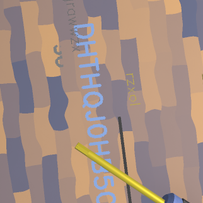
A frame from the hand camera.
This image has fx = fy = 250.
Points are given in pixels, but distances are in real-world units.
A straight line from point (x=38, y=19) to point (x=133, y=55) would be 76 millimetres long.
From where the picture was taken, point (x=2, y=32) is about 190 millimetres away.
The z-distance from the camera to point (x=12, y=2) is 189 millimetres.
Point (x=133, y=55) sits 183 millimetres from the camera.
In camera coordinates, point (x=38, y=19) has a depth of 188 millimetres.
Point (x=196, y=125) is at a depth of 180 millimetres.
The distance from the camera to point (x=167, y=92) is 181 millimetres.
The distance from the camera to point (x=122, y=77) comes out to 183 millimetres.
